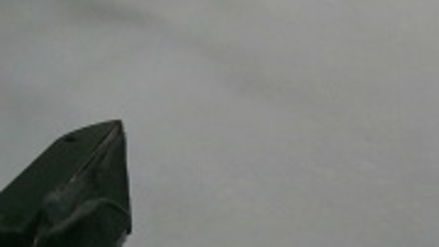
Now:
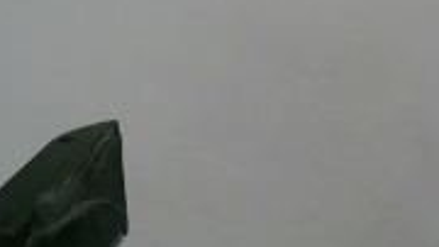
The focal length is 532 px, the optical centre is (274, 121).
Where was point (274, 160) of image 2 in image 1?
[284, 197]
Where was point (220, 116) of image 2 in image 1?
[233, 155]
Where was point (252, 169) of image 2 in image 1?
[264, 206]
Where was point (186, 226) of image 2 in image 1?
out of view
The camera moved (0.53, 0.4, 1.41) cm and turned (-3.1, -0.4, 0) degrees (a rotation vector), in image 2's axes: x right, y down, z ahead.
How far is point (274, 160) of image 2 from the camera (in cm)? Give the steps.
Same point in image 1: (284, 197)
Lens distortion: small
Without the rotation = (284, 197) rotated by (3.1, 0.4, 0) degrees = (288, 168)
Shift in x = 288 - 274 = 14 px
Pixels from centre = 288 - 274 = 14 px
Depth = (focal length · move right - pixels from centre · move ahead) / shift = (532 · 0.53 - 14 · 1.41) / 14 = (281.96 - 19.74) / 14 = 262.22 / 14 = 18.7 cm
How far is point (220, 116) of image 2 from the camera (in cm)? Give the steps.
Same point in image 1: (233, 155)
Lens distortion: small
Without the rotation = (233, 155) rotated by (3.1, 0.4, 0) degrees = (237, 126)
Shift in x = 237 - 220 = 17 px
Pixels from centre = 237 - 274 = -37 px
Depth = (focal length · move right - pixels from centre · move ahead) / shift = (532 · 0.53 - (-37) · 1.41) / 17 = (281.96 - (-52.17)) / 17 = 334.13 / 17 = 19.7 cm
